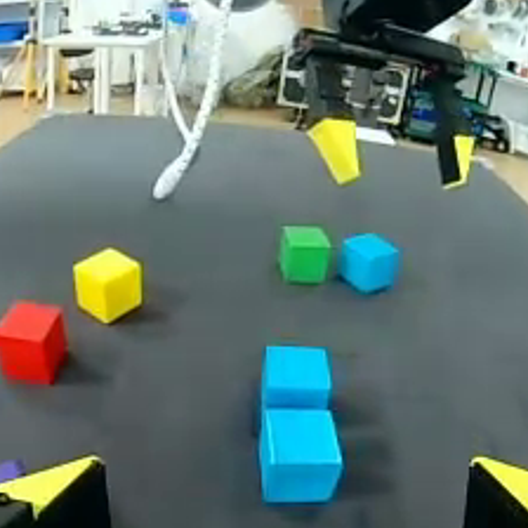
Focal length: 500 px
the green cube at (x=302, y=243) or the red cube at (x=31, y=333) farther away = the green cube
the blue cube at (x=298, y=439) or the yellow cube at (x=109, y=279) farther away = the yellow cube
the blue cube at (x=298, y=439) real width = 3 centimetres
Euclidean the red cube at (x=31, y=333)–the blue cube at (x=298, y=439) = 14 centimetres
